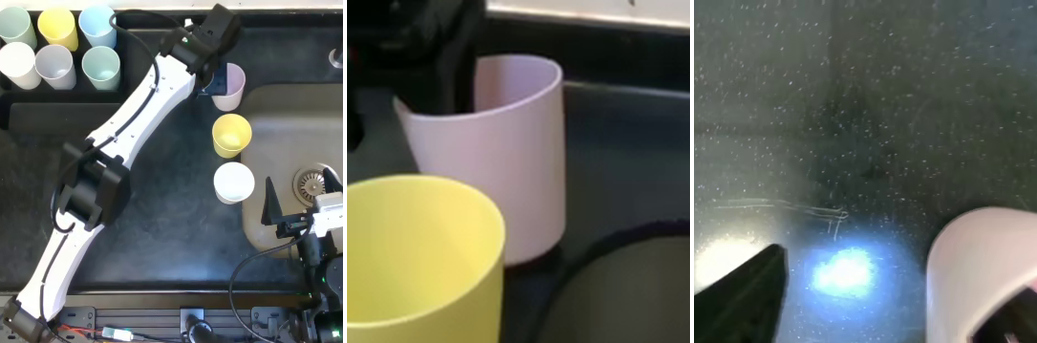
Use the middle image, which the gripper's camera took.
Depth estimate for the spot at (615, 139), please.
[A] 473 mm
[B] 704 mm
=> A
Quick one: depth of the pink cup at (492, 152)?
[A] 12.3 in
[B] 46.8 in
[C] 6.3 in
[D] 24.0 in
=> A
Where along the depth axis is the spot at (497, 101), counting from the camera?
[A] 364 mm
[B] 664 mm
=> A
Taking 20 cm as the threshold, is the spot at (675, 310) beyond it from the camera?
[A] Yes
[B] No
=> A
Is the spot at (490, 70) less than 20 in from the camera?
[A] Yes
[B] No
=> A
